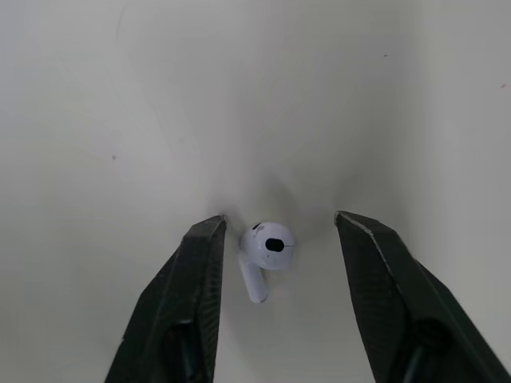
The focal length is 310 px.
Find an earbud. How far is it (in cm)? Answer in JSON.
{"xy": [267, 245], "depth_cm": 10.3}
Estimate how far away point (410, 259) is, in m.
0.068
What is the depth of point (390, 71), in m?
0.093
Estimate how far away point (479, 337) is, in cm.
6.2
